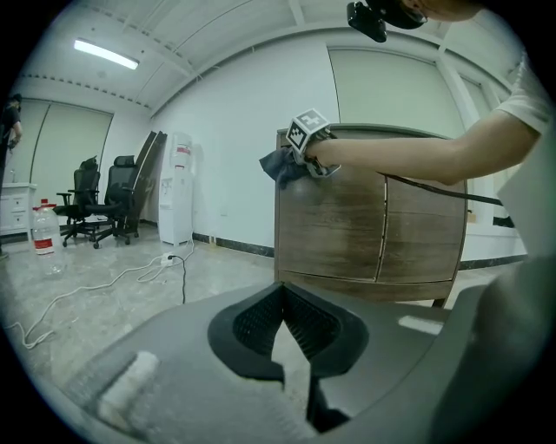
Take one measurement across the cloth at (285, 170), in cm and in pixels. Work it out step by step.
Physical span ≈ 12.5 cm
Endpoints: (273, 150), (292, 181)
Apparent span = √((292 − 273)² + (181 − 150)²) = 36 px
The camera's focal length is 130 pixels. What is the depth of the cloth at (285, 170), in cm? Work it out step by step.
Distance = focal length × physical span ÷ apparent span = 130 × 12.5 ÷ 36 = 45.1 cm
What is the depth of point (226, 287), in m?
0.653
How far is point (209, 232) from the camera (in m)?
1.336
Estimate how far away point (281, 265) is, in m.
0.489
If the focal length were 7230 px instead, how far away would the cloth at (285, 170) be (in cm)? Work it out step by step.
Distance = focal length × physical span ÷ apparent span = 7230 × 12.5 ÷ 36 = 2510.4 cm
